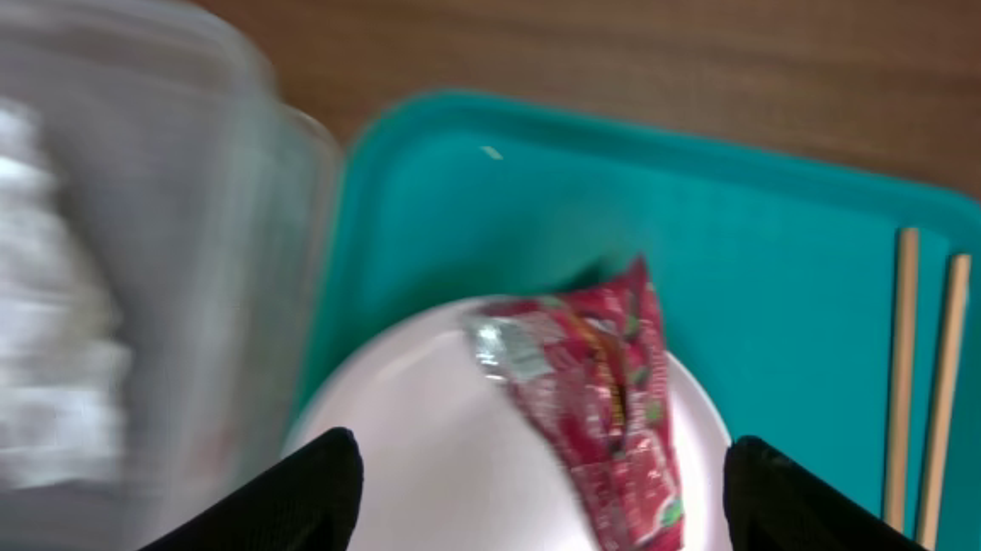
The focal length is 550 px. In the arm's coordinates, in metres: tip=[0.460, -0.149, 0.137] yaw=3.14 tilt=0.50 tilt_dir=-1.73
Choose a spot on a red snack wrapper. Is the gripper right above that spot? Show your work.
Red snack wrapper: pixel (568, 347)
Going straight down, the gripper lands at: (516, 366)
Error right in the image ≈ 0.018 m
Error up in the image ≈ 0.008 m
Image right, in the arm's axes = (cos(yaw), sin(yaw)) = (cos(3.14), sin(3.14)) = (-1.000, 0.002)
Image up, in the arm's axes = (-sin(yaw), cos(yaw)) = (-0.002, -1.000)
Move = error right × image right + error up × image up = 0.018 × (-1.000, 0.002) + 0.008 × (-0.002, -1.000) = (-0.018, -0.008) m
Target = tip + move = (0.460, -0.149) + (-0.018, -0.008) = (0.442, -0.157) m
Length of the move = √((-0.018)² + (-0.008)²) = 0.01970 m
Lined up (within 0.02 m)? 0.01970 < 0.02, so yes
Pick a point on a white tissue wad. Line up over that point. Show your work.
White tissue wad: pixel (62, 354)
Going straight down, the gripper lands at: (516, 366)
Error right in the image ≈ -0.157 m
Error up in the image ≈ 0.005 m
Image right, in the arm's axes = (cos(yaw), sin(yaw)) = (cos(3.14), sin(3.14)) = (-1.000, 0.002)
Image up, in the arm's axes = (-sin(yaw), cos(yaw)) = (-0.002, -1.000)
Move = error right × image right + error up × image up = -0.157 × (-1.000, 0.002) + 0.005 × (-0.002, -1.000) = (0.157, -0.005) m
Target = tip + move = (0.460, -0.149) + (0.157, -0.005) = (0.617, -0.154) m
Length of the move = √(0.157² + (-0.005)²) = 0.157 m
Lined up before the move (within 0.02 m)? 0.157 ≥ 0.02, so no
